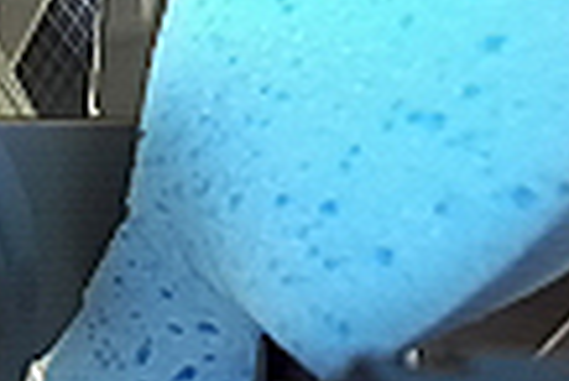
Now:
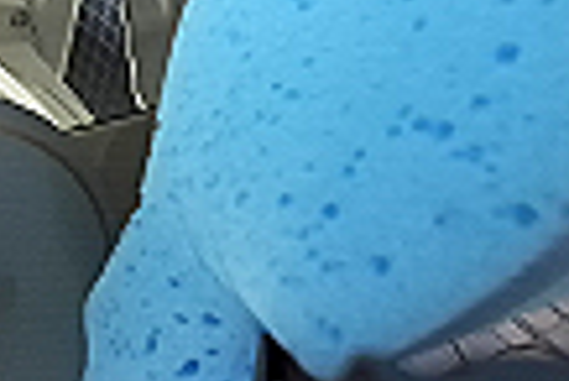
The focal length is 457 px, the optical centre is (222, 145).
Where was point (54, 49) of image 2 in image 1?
[14, 36]
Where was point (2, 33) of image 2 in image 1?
out of view
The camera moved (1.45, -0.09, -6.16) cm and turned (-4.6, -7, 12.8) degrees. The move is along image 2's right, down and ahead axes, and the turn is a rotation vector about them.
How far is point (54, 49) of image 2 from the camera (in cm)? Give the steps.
In image 1: (14, 36)
Lens distortion: small
With the camera's turn undone = (14, 36) rotated by (4.6, 7, -12.8) degrees = (53, 45)
Disparity in y = 45 − 49 = -4 px, too small to triangulate
Depth ≈ 114.6 cm
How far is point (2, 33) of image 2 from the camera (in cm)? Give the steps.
In image 1: out of view, so can't triangulate
Depth ≈ 103.2 cm
